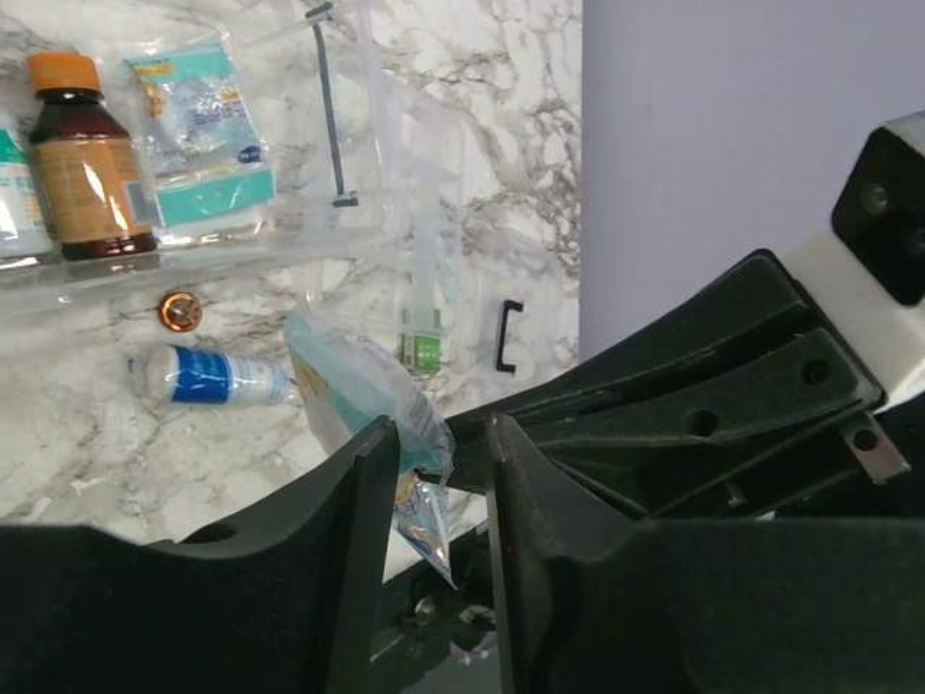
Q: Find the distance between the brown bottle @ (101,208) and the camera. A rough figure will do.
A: 28 centimeters.
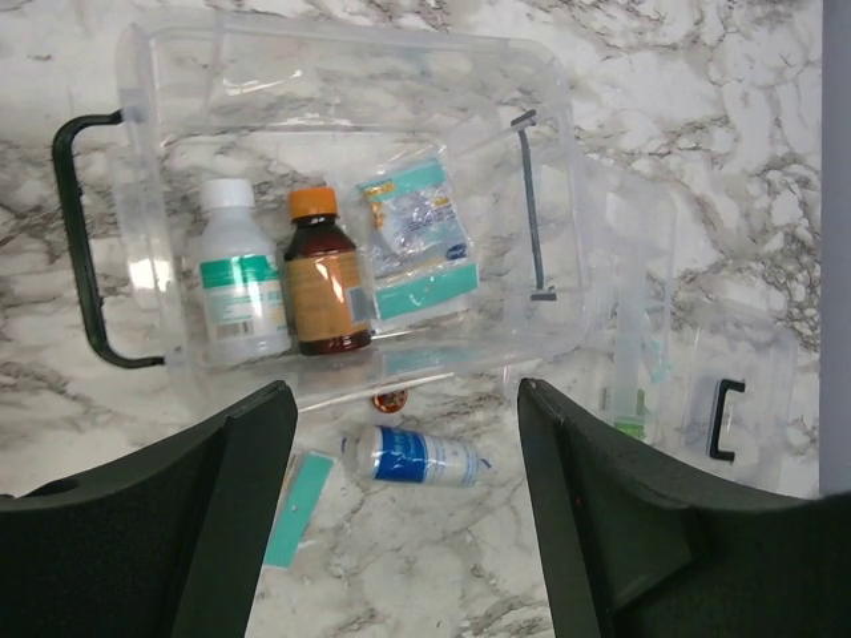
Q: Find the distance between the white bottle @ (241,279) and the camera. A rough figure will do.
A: 28 centimeters.
